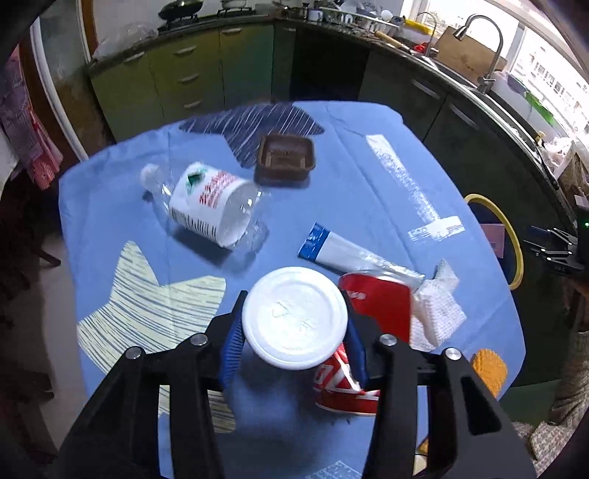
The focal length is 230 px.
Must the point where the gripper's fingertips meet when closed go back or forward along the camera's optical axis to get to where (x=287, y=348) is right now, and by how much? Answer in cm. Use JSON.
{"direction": "back", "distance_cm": 4.2}

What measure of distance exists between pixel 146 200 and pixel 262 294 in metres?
0.243

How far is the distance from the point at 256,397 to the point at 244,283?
0.111 metres

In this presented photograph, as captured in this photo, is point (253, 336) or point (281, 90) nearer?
point (253, 336)

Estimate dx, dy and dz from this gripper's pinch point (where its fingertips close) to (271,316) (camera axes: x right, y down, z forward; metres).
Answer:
(-0.008, -0.002, -0.036)

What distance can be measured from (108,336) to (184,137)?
291 mm

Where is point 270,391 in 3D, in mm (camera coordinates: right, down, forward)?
(-19, 133, 167)

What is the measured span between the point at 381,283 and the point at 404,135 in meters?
0.344

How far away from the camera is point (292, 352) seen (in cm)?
8.7

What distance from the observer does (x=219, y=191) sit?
0.184 m

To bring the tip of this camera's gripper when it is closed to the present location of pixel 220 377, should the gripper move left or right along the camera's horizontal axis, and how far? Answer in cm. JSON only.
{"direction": "left", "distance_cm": 2.2}

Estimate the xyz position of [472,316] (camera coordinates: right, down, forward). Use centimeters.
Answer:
(23.2, 9.7, 21.0)

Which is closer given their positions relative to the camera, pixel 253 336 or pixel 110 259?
pixel 253 336

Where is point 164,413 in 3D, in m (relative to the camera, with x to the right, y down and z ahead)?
(-0.121, 0.164, 0.142)

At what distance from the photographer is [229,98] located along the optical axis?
141.5 cm

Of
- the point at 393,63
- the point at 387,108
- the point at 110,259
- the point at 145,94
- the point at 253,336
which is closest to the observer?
the point at 253,336

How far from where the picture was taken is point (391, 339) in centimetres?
7.0

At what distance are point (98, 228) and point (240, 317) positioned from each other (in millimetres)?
278

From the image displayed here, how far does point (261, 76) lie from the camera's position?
53.98 inches

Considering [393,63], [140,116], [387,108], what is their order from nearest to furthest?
[387,108], [393,63], [140,116]

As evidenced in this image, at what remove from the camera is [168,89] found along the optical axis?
3.571 feet

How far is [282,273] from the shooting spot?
0.102 metres

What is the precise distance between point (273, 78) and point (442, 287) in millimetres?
1839

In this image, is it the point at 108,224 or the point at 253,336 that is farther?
the point at 108,224

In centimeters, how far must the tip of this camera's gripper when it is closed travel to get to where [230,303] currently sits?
9.6

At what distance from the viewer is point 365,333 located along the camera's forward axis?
0.262 ft

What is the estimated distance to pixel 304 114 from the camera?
0.335 m
